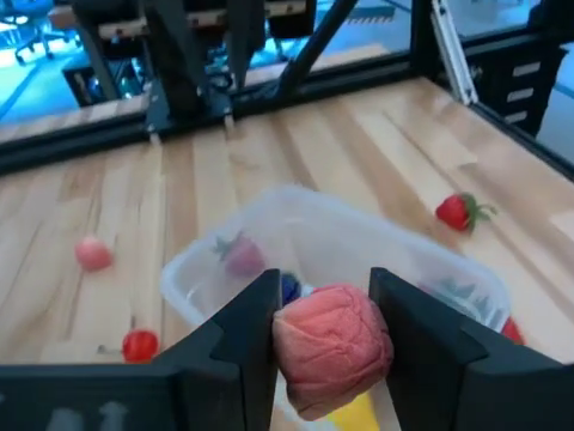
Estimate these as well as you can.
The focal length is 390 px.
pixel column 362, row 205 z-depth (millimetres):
389
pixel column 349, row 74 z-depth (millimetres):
605
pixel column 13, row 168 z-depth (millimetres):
542
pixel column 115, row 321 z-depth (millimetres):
320
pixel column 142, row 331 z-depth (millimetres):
285
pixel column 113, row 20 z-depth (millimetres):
306
